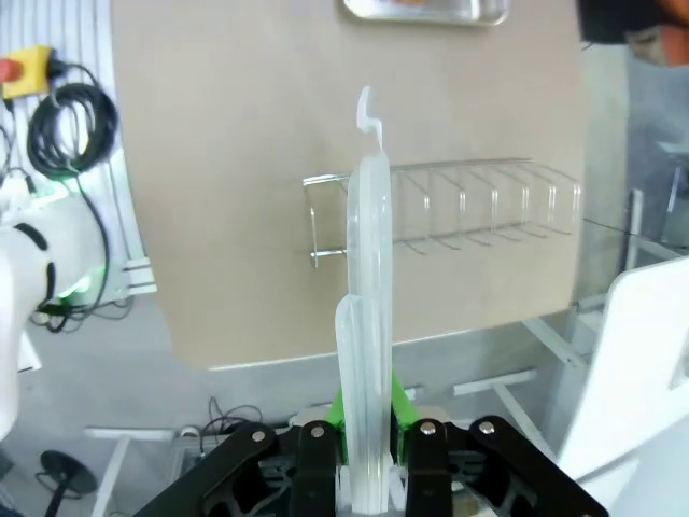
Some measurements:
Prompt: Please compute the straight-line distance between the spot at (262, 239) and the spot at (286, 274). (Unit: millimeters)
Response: about 50 millimeters

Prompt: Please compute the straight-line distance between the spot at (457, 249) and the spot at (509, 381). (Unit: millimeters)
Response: about 1289 millimeters

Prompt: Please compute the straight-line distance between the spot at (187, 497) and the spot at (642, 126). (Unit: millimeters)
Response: about 1784 millimeters

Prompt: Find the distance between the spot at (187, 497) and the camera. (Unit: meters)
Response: about 0.076 meters

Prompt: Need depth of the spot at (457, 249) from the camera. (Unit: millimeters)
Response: about 451 millimeters

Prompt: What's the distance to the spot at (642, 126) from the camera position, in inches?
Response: about 45.7 inches

